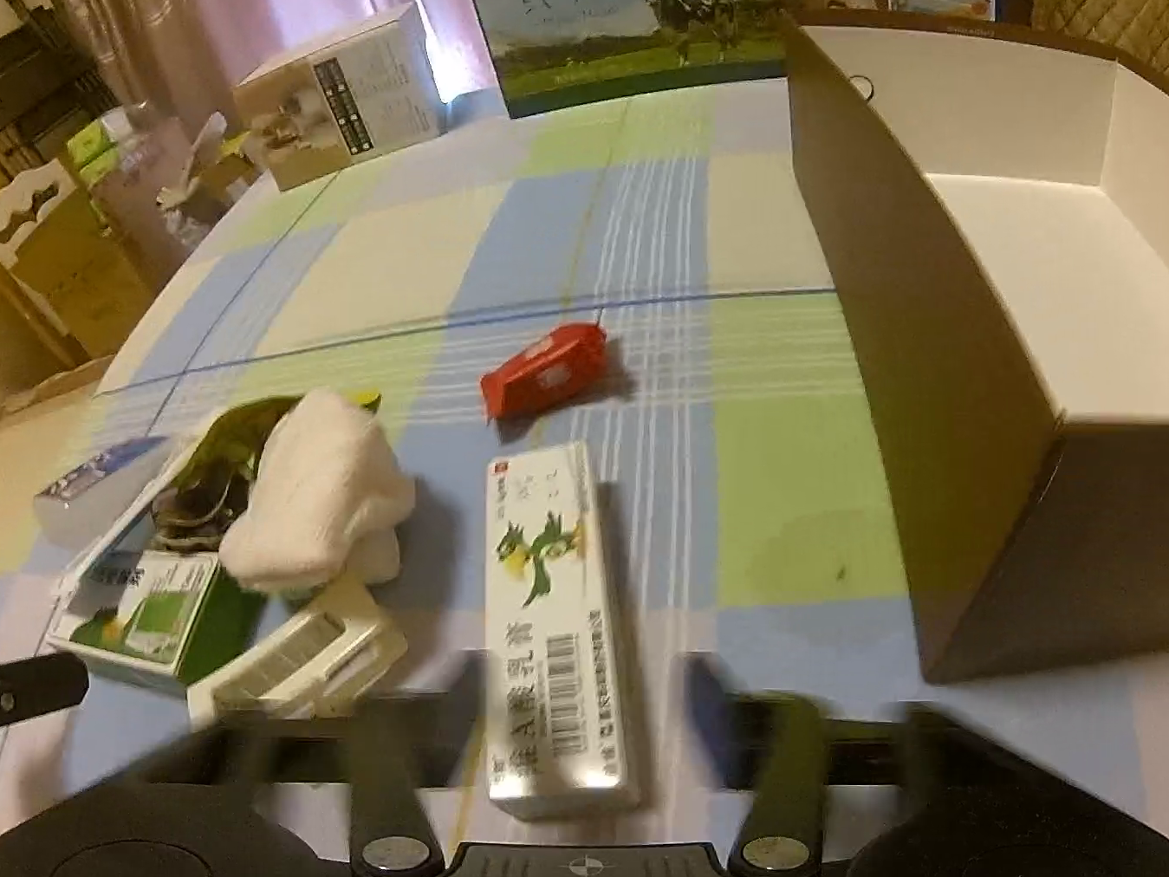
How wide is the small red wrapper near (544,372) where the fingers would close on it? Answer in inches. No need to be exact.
1
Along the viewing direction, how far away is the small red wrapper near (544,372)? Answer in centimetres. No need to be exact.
27
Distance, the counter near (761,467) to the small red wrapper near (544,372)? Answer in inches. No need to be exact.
4
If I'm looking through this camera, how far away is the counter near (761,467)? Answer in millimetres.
241
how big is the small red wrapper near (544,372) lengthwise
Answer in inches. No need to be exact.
2
